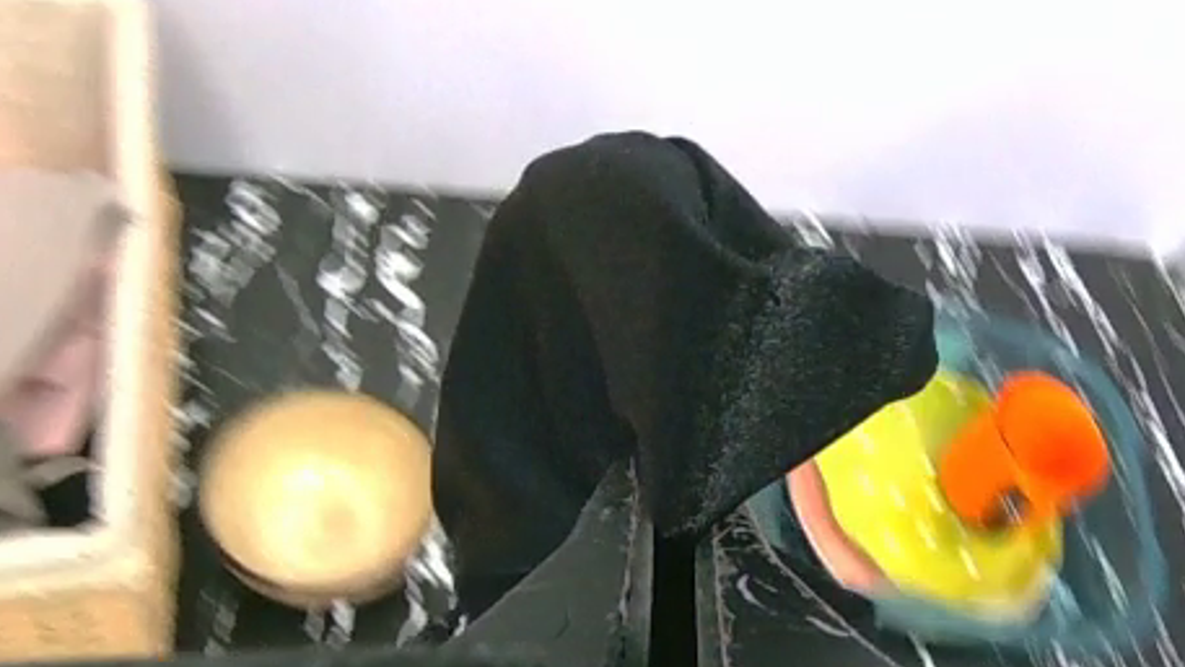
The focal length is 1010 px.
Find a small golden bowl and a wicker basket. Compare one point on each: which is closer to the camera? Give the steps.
Small golden bowl: pixel (317, 491), depth ≈ 61.0 cm
Wicker basket: pixel (11, 624), depth ≈ 45.2 cm
Comparison: 45.2 < 61.0
Closer: wicker basket
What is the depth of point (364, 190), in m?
0.773
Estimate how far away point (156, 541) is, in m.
0.510
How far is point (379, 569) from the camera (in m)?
0.567
